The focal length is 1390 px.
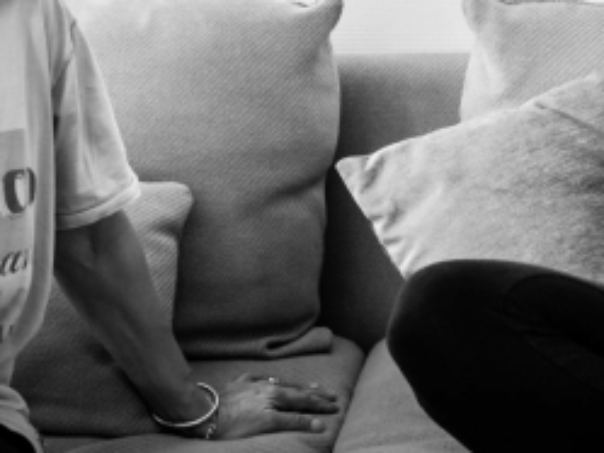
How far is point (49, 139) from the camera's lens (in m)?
1.57

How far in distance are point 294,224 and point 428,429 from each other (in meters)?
0.44

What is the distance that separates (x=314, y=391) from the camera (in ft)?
6.13

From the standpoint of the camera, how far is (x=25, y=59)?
1536 millimetres

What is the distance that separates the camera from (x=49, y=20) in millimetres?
1586

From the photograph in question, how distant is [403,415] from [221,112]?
0.54 meters

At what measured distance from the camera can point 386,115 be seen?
2.17 m

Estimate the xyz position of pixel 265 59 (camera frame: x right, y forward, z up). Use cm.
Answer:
(-5, 207, 25)

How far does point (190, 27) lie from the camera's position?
6.85 ft

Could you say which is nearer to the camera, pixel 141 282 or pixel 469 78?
pixel 141 282

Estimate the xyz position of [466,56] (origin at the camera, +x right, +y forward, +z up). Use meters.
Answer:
(0.26, 2.20, 0.27)

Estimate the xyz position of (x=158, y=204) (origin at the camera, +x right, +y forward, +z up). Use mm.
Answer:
(-195, 1962, 32)

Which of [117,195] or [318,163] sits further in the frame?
[318,163]

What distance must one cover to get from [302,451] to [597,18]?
2.57 feet

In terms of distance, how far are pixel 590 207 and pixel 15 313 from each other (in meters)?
0.74

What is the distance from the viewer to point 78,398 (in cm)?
184

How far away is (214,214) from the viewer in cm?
204

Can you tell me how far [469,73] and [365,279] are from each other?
1.17 feet

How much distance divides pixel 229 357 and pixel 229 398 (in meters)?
0.21

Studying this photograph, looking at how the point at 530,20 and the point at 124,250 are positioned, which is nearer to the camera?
the point at 124,250

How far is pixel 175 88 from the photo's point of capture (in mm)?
2054
